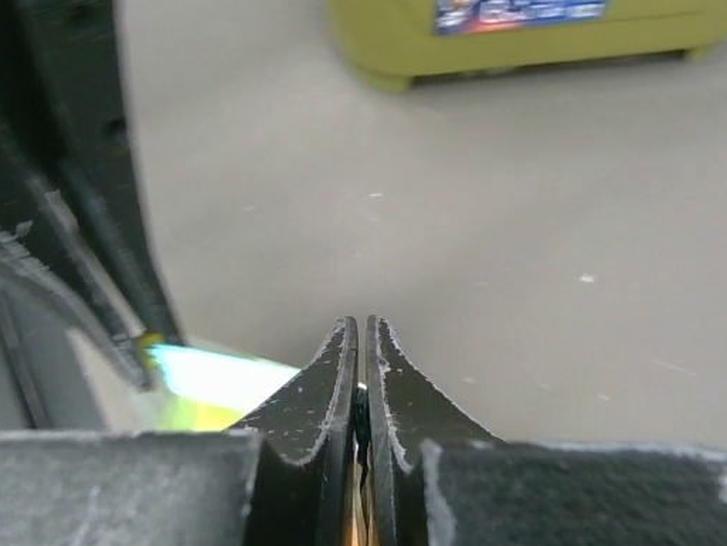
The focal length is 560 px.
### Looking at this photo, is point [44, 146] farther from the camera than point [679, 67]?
No

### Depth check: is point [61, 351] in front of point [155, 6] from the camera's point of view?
Yes

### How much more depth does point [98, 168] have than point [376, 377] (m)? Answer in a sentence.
Point [98, 168] is farther from the camera than point [376, 377] by 0.05 metres.

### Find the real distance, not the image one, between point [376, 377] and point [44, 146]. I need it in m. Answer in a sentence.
The estimated distance from point [44, 146] to point [376, 377] is 0.13 metres.

